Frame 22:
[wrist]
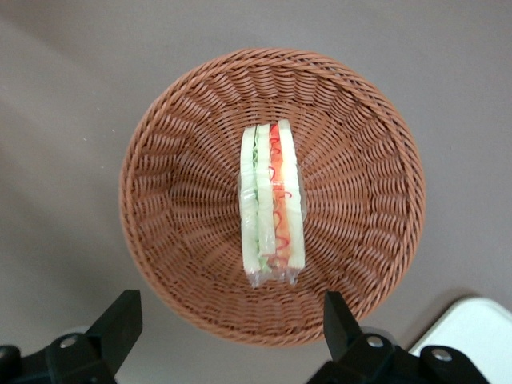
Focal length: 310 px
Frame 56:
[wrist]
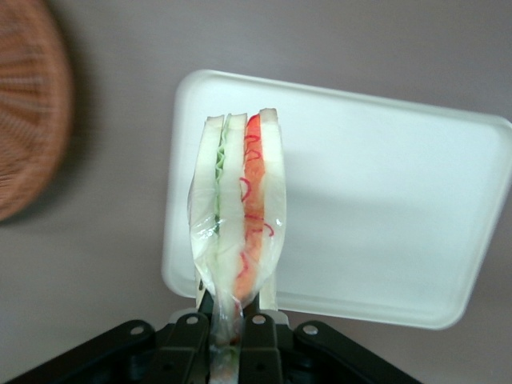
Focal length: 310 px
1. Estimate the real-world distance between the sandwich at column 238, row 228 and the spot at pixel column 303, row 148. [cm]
23.3
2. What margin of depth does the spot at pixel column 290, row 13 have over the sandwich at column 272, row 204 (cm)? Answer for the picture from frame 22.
7.7
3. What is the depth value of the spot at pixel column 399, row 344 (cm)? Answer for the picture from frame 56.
41.1
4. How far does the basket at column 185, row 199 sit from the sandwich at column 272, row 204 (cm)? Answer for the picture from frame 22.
13.9
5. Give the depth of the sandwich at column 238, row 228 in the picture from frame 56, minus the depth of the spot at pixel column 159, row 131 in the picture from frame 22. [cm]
-16.5
